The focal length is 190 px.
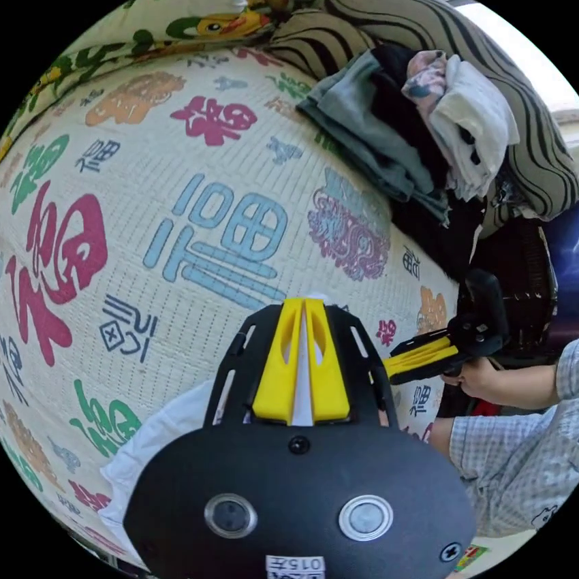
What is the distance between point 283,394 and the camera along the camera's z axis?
2.58 inches

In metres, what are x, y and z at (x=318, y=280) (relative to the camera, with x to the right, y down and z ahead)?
(0.036, -0.011, 0.235)

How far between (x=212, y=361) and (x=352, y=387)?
0.506 feet

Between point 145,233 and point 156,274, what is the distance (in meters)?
0.046

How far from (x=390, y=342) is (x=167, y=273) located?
32.2 centimetres

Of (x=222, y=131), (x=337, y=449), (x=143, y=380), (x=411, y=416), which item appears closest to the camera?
(x=337, y=449)

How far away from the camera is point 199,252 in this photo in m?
0.184

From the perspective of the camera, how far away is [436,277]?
0.370 metres

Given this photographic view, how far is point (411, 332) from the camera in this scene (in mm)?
304

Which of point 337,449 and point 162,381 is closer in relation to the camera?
point 337,449

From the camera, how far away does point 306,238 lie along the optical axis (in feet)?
0.771

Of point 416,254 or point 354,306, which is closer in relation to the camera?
point 354,306

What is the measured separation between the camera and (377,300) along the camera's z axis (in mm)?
274

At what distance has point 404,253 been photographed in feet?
1.051

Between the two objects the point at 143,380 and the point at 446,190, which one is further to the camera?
the point at 446,190

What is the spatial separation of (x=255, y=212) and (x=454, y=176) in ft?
1.251

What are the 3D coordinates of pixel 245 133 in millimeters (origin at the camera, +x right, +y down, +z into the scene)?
(-67, -225, 219)

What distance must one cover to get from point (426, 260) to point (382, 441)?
0.435m

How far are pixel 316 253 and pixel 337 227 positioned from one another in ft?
0.190

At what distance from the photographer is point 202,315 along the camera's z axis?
0.586ft

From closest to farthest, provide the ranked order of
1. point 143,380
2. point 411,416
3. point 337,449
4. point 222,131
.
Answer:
1. point 337,449
2. point 143,380
3. point 222,131
4. point 411,416

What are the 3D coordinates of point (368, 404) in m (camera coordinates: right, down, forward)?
(0.028, 0.042, 0.058)

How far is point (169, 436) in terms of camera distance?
143 millimetres
